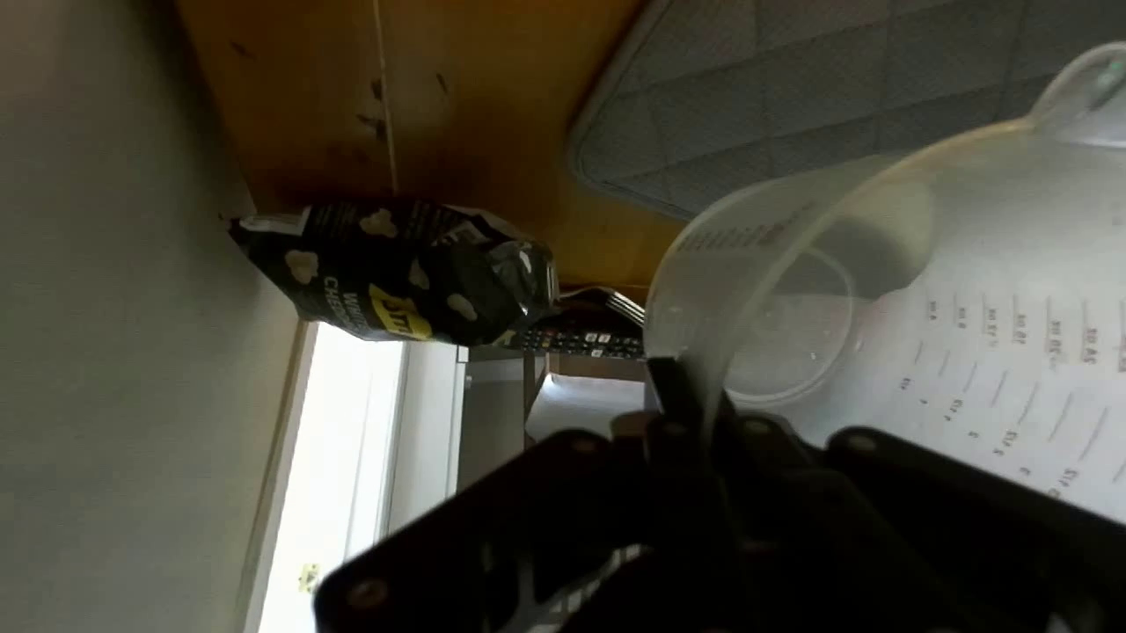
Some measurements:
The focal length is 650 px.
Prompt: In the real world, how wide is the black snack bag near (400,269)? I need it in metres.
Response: roughly 0.078 metres

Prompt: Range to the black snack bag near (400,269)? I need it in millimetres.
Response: roughly 338 millimetres

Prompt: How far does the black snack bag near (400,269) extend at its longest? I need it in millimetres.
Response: roughly 161 millimetres

